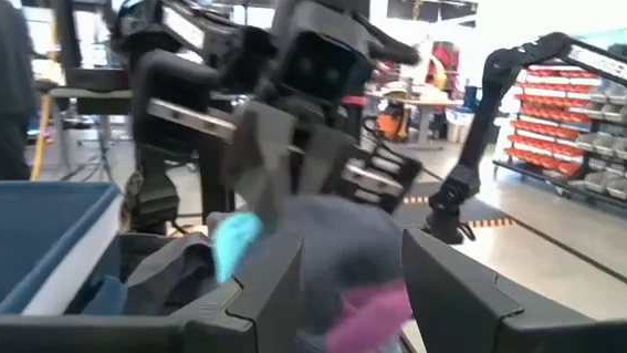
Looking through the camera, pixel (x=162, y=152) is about 23cm away.
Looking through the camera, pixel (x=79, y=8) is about 95cm away.
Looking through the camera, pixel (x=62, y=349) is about 4cm away.
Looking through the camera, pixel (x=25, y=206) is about 31cm away.
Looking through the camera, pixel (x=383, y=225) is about 16cm away.
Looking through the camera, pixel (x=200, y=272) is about 39cm away.
